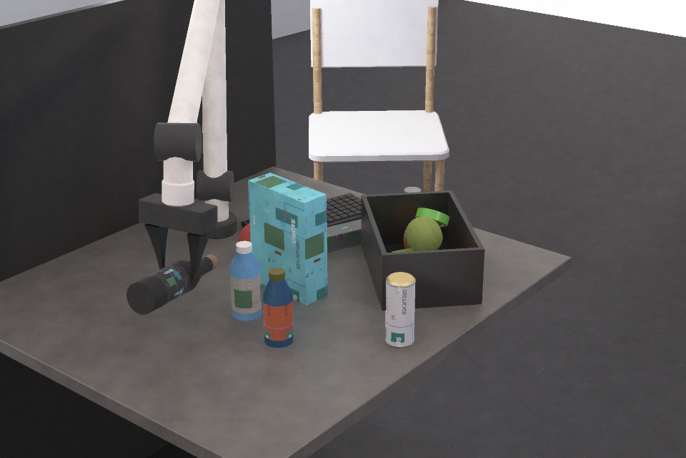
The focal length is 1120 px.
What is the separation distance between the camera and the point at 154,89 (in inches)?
99.24

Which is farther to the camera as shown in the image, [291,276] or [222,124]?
[222,124]

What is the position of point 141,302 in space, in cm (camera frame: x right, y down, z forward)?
(-35.7, 13.0, 199.1)

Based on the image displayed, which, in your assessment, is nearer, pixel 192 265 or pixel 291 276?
pixel 192 265

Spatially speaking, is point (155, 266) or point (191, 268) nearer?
point (191, 268)

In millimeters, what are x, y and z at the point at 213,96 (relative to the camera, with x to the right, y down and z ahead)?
(-281, -287, 2435)

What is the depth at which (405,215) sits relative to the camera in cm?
244.5

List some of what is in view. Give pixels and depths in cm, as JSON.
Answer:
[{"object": "box", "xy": [290, 234], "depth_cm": 218.8}]

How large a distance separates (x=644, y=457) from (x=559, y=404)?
0.294 metres

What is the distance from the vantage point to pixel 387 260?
7.081ft

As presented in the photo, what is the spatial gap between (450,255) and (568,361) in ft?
3.919

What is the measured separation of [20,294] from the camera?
2.271 m

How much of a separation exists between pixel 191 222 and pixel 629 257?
2.230 metres

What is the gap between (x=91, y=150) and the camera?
2.422 metres

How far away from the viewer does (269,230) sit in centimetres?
223.3

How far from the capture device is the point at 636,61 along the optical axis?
6.019 m

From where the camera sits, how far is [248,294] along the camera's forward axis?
2144 mm

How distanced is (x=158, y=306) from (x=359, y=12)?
6.333 ft
